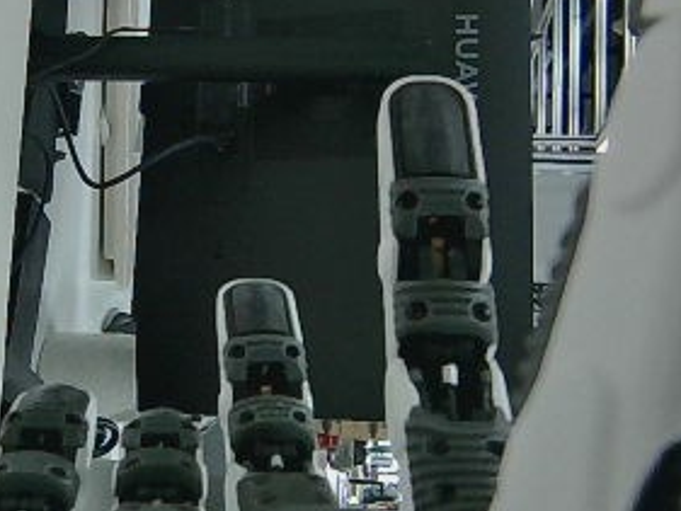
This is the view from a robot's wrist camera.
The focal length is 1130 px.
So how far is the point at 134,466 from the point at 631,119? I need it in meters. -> around 0.173 m
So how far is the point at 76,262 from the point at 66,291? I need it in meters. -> around 0.039 m
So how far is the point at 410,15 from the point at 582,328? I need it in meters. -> around 0.845 m
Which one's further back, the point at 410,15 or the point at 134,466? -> the point at 410,15
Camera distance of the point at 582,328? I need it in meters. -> around 0.084 m
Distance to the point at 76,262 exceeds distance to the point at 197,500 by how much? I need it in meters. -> around 0.834 m
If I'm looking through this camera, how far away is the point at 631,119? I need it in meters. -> around 0.087 m
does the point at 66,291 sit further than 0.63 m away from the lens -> yep
